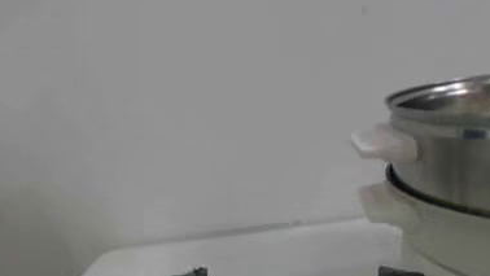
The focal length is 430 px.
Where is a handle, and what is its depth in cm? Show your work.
Location: (385, 143)
Opposite edges: (351, 138), (417, 145)
Size in pixels = √((417 − 351)² + (145 − 138)²) = 66 px
Real size ≈ 5.9 cm
Distance from the camera = focal length × real size / size in pixels = 430 × 5.9 / 66 = 38.4 cm
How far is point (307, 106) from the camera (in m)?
0.661
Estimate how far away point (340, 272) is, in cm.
54.5
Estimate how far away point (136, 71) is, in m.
0.641
